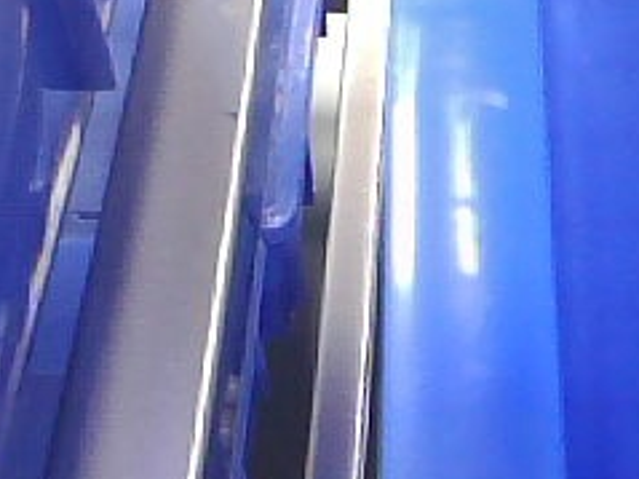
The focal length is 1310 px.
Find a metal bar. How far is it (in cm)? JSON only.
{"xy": [132, 450], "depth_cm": 30.9}
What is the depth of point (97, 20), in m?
0.368
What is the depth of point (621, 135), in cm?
31.5
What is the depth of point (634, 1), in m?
0.331
